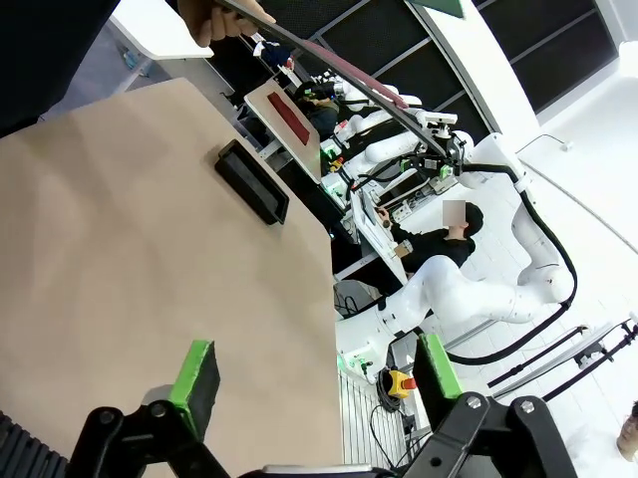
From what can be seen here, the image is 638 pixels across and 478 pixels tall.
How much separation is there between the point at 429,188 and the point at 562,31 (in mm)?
3136

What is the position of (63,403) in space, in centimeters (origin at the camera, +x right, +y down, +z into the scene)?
(-19.5, 12.2, 20.7)

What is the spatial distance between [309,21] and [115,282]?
448.4cm

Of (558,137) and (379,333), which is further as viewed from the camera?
(558,137)

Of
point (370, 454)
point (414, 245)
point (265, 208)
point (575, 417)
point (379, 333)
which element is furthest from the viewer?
point (414, 245)

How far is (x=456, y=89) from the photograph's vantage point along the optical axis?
4275mm

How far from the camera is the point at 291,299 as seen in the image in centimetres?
62.5

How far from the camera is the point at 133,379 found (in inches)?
11.00

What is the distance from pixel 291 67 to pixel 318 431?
12.896 ft

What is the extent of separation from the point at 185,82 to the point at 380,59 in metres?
4.01

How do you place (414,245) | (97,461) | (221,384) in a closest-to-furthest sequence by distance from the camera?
(97,461) → (221,384) → (414,245)

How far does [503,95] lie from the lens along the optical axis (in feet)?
13.16

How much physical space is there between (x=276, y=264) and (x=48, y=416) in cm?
48.6

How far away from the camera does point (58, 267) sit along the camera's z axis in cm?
27.2

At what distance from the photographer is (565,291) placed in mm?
818

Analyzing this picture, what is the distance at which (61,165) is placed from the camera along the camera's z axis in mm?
332

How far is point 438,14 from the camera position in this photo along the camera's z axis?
11.692ft

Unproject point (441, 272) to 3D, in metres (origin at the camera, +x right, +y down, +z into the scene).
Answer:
(0.311, 0.071, 0.881)

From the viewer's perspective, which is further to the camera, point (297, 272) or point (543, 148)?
point (543, 148)

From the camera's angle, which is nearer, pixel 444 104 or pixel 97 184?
pixel 97 184

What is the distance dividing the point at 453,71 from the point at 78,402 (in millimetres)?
5001

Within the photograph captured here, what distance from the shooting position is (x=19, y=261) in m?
0.24

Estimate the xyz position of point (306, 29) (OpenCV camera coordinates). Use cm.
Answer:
(-14.8, -264.4, 390.2)
